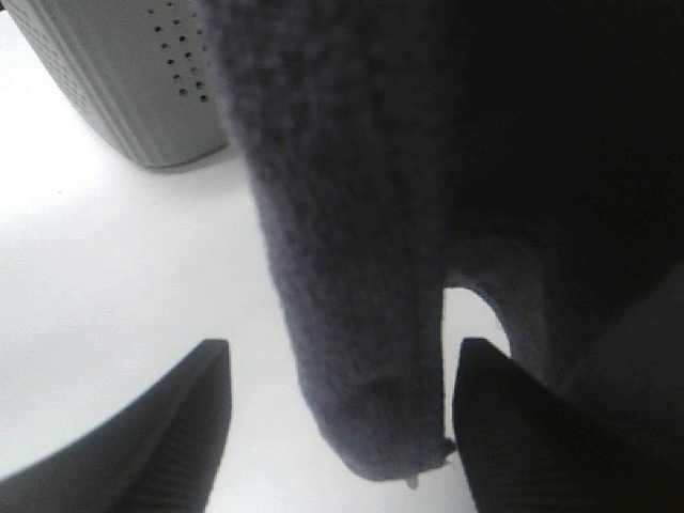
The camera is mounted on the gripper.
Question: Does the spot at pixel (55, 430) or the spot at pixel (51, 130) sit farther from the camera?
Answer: spot at pixel (51, 130)

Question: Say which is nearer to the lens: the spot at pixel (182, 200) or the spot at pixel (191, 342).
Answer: spot at pixel (191, 342)

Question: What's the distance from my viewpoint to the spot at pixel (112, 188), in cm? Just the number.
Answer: 29.7

